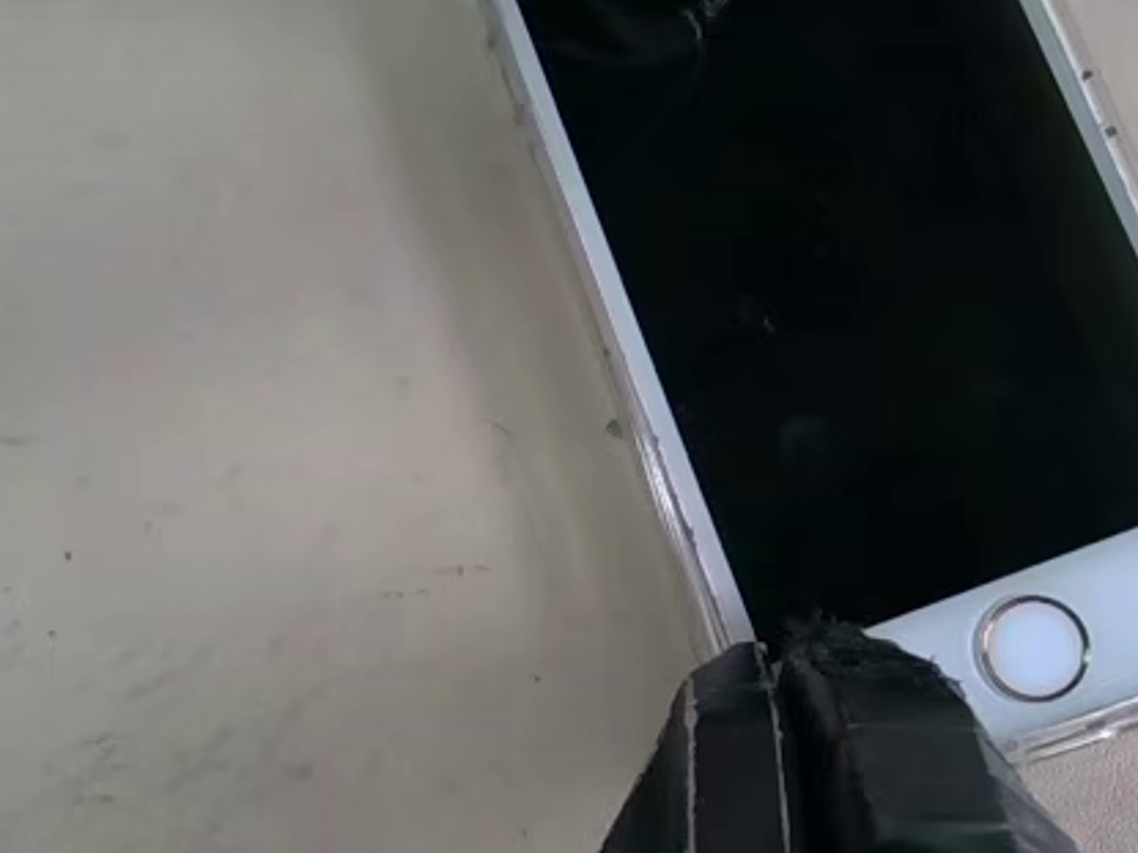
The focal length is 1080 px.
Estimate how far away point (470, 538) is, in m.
0.113
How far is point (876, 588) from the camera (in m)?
0.109
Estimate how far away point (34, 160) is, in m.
0.124
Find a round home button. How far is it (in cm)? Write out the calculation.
Pixel: (1035, 645)
Opposite edges: (977, 648), (1087, 648)
Span in the image = 1087 - 977 = 110 px
Real span: about 1.0 cm
Distance from the camera = focal length * real span / span in the image = 1080 * 1.0 / 110 = 9.8 cm
